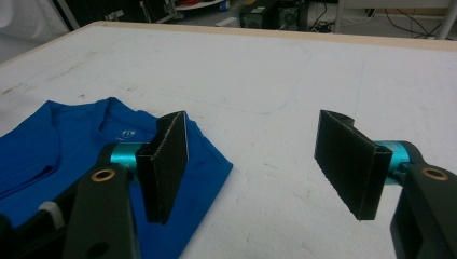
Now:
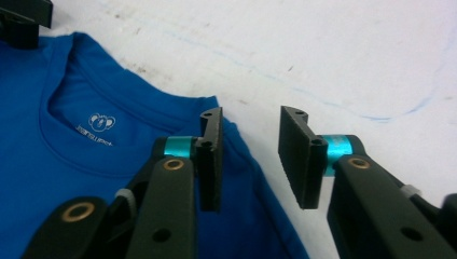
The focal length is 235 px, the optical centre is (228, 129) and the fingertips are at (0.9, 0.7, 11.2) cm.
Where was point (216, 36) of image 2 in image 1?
[185, 91]
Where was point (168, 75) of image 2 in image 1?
[161, 111]
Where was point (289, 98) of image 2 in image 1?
[223, 112]
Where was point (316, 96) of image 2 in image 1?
[236, 109]
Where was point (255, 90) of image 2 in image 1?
[207, 111]
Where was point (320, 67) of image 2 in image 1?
[238, 97]
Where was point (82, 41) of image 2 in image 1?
[112, 102]
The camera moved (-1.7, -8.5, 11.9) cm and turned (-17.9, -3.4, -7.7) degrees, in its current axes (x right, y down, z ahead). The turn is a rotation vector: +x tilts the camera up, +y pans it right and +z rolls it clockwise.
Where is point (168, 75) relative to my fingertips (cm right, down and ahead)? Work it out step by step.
Match in image 1: (161, 111)
Lens distortion: small
With the camera's turn undone = (161, 111) rotated by (17.9, 3.4, 7.7) degrees = (179, 25)
Shift in y = 25 - 75 = -50 px
Pixels from centre = 25 - 129 = -104 px
Depth = (focal length * move down - pixels from centre * move ahead) / shift = (235 * (-8.5) - (-104) * 11.9) / (-50) = (-1997.5 - (-1237.6)) / (-50) = -759.9 / (-50) = 15.2 cm
Right of the camera = (x - centre x) * depth / focal length = (168 - 228) * 15.2 / 235 = -3.9 cm
Down from the camera = (y - centre y) * depth / focal length = (75 - 129) * 15.2 / 235 = -3.5 cm
Offset = (right, down, depth) - fingertips = (-3.9, -3.5, 15.2) - (0.9, 0.7, 11.2) = (-4.8, -4.2, 4.0) cm
Between the fingers? no
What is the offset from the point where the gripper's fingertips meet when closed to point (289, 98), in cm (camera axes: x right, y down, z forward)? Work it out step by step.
Match in image 1: (223, 112)
Lens distortion: small
With the camera's turn undone = (223, 112) rotated by (17.9, 3.4, 7.7) degrees = (245, 34)
Shift in y = 34 - 98 = -64 px
Pixels from centre = 34 - 129 = -95 px
Depth = (focal length * move down - pixels from centre * move ahead) / shift = (235 * (-8.5) - (-95) * 11.9) / (-64) = (-1997.5 - (-1130.5)) / (-64) = -867 / (-64) = 13.5 cm
Right of the camera = (x - centre x) * depth / focal length = (289 - 228) * 13.5 / 235 = 3.5 cm
Down from the camera = (y - centre y) * depth / focal length = (98 - 129) * 13.5 / 235 = -1.8 cm
Offset = (right, down, depth) - fingertips = (3.5, -1.8, 13.5) - (0.9, 0.7, 11.2) = (2.6, -2.5, 2.3) cm
Between the fingers? no
